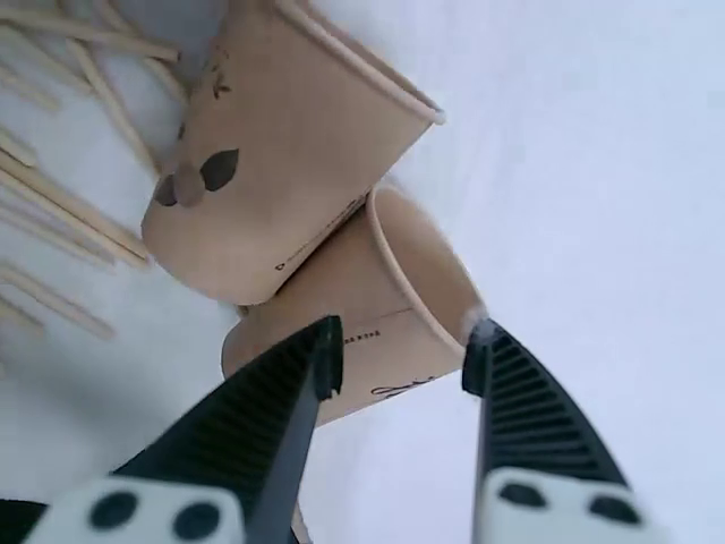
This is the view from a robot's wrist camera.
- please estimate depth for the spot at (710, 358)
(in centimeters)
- I'd say 23.6 cm.
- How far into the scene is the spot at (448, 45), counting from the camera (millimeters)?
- Roughly 186 mm from the viewpoint.
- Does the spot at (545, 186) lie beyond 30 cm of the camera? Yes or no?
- No.
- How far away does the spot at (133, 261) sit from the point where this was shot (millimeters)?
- Roughly 224 mm from the viewpoint.
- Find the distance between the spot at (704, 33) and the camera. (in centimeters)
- Close to 18.2 cm.
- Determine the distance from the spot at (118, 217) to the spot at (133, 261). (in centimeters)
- Just about 2.0 cm.
